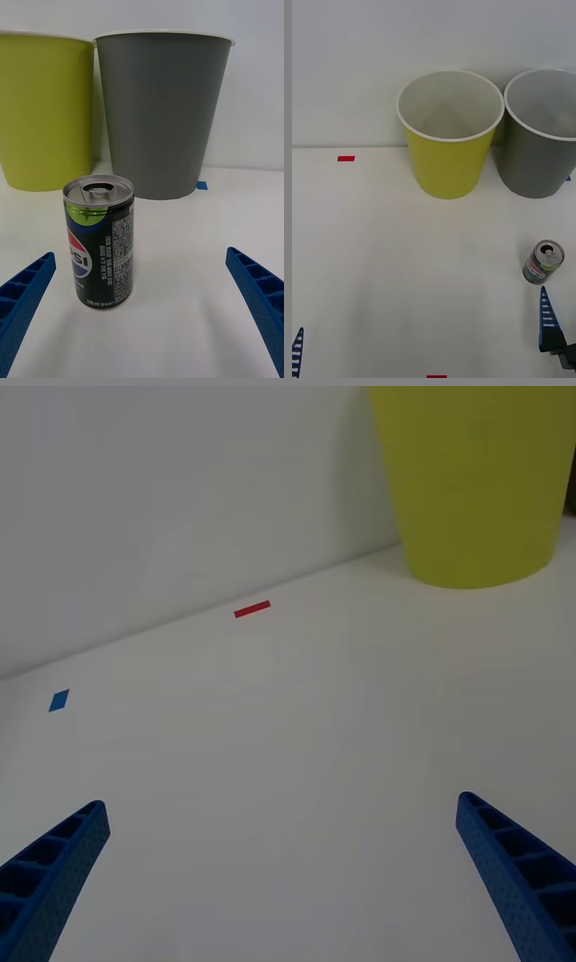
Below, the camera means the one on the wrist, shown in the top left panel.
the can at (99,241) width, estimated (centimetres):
4.9
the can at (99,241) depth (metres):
0.161
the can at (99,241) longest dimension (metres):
0.111
